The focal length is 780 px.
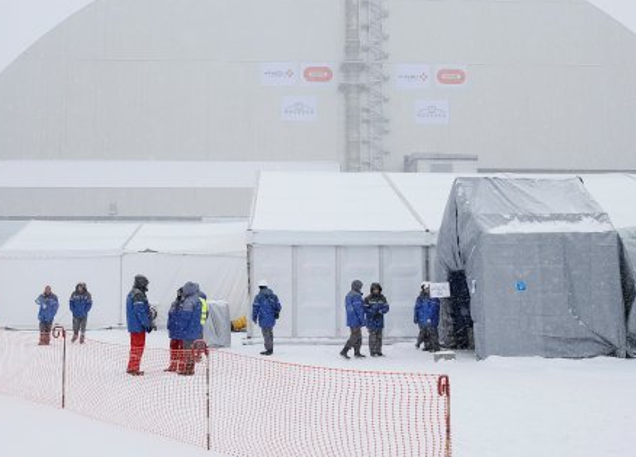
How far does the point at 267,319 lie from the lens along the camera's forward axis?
14.0 metres

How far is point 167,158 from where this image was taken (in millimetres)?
34125

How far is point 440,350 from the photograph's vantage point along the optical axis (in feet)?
48.6

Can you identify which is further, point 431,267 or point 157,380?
point 431,267

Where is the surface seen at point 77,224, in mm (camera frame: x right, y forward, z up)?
(-7163, 23410, 131)

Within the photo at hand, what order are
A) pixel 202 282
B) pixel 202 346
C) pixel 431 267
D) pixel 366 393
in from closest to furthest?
pixel 366 393, pixel 202 346, pixel 431 267, pixel 202 282

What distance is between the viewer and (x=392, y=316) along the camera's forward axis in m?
16.2

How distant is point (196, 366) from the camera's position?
12097 millimetres

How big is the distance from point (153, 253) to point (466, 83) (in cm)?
1943

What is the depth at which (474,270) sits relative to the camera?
44.8 feet

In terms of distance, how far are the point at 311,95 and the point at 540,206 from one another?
71.6 feet

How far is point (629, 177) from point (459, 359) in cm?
1043

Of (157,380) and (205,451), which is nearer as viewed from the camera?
(205,451)

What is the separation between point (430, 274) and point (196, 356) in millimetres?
6161

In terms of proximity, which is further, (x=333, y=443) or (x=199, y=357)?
(x=199, y=357)

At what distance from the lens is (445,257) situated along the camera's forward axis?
14.9m

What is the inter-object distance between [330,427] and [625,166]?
3109 cm

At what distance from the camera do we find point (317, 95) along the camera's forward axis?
34.9 meters

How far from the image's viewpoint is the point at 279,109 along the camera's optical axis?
34514 millimetres

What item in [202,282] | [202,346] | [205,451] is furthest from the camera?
[202,282]

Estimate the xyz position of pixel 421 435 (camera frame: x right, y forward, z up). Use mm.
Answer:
(963, 7277, -1924)

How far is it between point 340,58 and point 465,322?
21.4 metres

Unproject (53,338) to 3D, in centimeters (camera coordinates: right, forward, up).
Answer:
(-601, 1789, -250)
